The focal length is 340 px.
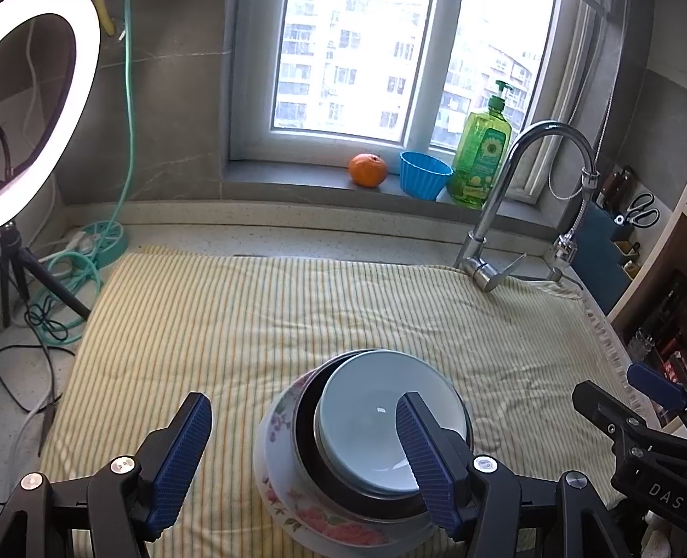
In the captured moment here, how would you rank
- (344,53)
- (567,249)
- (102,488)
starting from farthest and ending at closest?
(344,53), (567,249), (102,488)

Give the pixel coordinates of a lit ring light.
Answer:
(7, 110)

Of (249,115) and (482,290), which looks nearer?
(482,290)

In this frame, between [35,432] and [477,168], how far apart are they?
0.856 meters

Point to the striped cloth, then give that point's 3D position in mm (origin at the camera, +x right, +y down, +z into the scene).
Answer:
[311, 317], at (-41, 49, 430)

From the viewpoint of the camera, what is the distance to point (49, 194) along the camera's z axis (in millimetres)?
453

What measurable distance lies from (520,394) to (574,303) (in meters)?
0.334

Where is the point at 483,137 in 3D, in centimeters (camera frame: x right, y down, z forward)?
(28.5, -28.5, 59.2)

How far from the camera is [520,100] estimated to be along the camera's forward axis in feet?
2.294

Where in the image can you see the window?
(365,49)

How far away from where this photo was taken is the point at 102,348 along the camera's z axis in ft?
1.055

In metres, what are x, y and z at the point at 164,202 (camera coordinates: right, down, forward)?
(-0.335, -0.153, 0.566)

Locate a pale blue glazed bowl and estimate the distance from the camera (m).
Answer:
(382, 416), 0.225 m

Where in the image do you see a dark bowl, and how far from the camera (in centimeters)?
[304, 426], 21.4 centimeters

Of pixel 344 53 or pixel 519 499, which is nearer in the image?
pixel 519 499

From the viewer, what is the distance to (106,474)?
5.7cm

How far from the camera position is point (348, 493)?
0.585 ft

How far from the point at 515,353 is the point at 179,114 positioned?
660 millimetres

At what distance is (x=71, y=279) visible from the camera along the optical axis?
0.411 meters

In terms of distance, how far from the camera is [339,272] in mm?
514

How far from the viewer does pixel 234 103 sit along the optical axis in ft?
1.898

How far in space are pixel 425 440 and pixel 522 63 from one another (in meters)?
0.907
